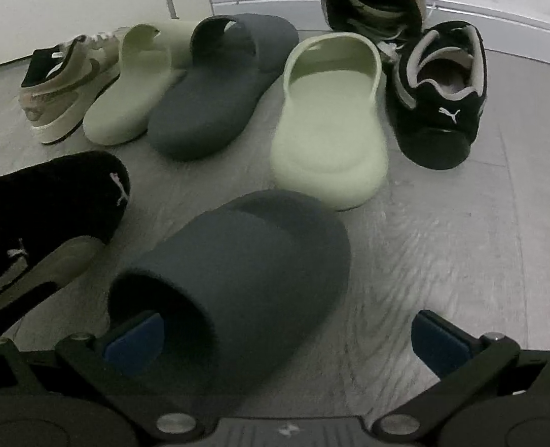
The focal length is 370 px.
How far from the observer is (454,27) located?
28.0cm

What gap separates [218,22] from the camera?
37.9 centimetres

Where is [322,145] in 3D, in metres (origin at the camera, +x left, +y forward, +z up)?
(-0.037, 0.291, 0.061)

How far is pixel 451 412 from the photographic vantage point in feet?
0.19

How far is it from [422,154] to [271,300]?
0.19m

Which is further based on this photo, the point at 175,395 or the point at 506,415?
the point at 175,395

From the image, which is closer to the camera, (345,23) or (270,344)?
(270,344)

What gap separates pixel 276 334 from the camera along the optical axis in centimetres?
19.3

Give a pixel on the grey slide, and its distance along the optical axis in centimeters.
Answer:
[237,276], 18.6 centimeters

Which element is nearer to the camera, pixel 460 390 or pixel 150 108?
pixel 460 390

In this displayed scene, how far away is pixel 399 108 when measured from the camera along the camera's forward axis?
29.8 cm

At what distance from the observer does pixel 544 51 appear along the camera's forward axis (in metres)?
0.38

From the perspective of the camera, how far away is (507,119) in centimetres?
33.0

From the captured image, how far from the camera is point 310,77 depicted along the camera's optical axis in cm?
35.1

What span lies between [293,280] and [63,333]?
0.19 meters

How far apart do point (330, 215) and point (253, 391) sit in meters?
0.12

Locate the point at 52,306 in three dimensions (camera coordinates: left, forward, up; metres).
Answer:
(0.183, 0.269, -0.068)

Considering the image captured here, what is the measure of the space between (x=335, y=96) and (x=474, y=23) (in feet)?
0.86
